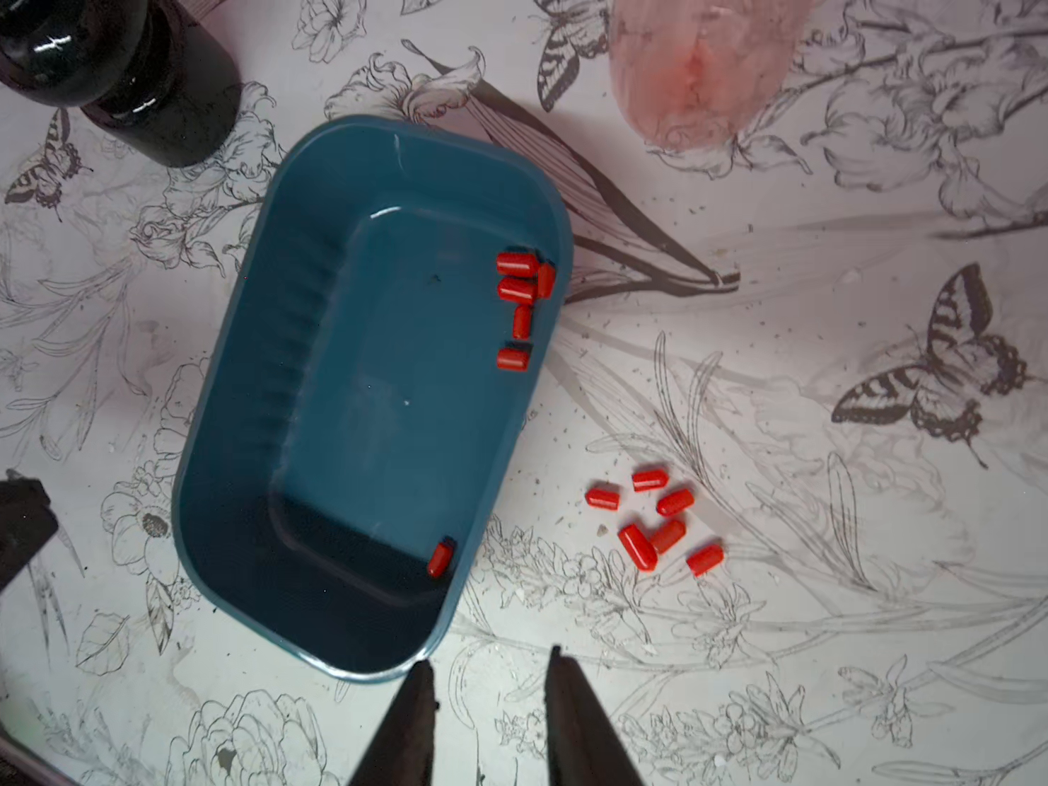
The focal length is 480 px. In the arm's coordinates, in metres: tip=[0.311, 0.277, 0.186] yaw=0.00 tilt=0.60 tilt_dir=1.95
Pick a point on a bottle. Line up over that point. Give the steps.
Bottle: pixel (124, 60)
Going straight down, the gripper lands at: (571, 543)
Offset right in the image ≈ -0.237 m
Offset up in the image ≈ 0.246 m
Image right, in the arm's axes = (cos(yaw), sin(yaw)) = (cos(0.00), sin(0.00)) = (1.000, 0.000)
Image up, in the arm's axes = (-sin(yaw), cos(yaw)) = (0.000, 1.000)
Move = offset right × image right + offset up × image up = -0.237 × (1.000, 0.000) + 0.246 × (0.000, 1.000) = (-0.237, 0.246) m
Goal = tip + move = (0.311, 0.277) + (-0.237, 0.246) = (0.074, 0.523) m
Distance to move = √((-0.237)² + 0.246²) = 0.342 m
Lined up before moving (within 0.02 m)? 0.342 ≥ 0.02, so no
